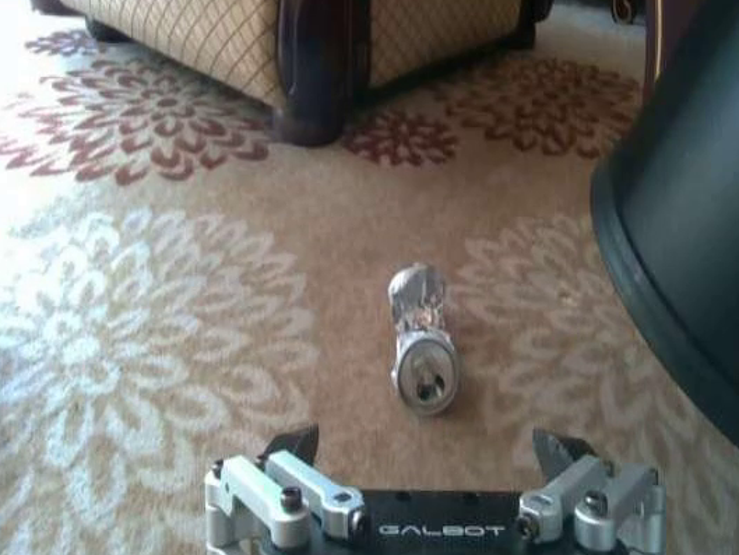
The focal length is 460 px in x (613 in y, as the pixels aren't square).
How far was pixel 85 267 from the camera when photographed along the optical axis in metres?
0.534

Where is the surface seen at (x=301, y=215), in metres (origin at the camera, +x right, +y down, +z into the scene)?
(-0.090, -0.062, 0.620)

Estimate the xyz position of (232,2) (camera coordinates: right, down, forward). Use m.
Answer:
(-0.204, -0.310, 0.706)

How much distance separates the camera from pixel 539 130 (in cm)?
85.4

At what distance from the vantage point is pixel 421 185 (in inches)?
27.13

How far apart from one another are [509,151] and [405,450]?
54.8cm

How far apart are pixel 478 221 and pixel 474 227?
1.6 cm

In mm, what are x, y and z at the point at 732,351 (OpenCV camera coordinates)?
(165, 25, 193)

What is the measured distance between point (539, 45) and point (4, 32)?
4.565ft

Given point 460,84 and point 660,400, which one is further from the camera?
point 460,84

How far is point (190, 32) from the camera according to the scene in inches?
31.37

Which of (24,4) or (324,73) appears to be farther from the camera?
(24,4)

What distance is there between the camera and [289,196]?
2.152 feet

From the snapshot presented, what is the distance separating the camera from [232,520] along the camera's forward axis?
0.154 metres

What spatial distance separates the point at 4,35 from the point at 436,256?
1204 millimetres

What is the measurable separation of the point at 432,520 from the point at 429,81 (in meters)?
0.995

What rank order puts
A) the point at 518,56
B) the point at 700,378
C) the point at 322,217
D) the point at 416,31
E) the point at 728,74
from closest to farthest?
the point at 728,74 → the point at 700,378 → the point at 322,217 → the point at 416,31 → the point at 518,56

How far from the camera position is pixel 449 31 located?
971 mm

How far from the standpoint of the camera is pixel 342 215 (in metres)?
0.622

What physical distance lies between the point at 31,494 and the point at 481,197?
559 mm

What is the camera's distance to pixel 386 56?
84.4 cm

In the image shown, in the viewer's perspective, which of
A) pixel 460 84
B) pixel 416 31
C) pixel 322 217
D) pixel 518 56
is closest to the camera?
pixel 322 217

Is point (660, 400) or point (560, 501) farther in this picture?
point (660, 400)
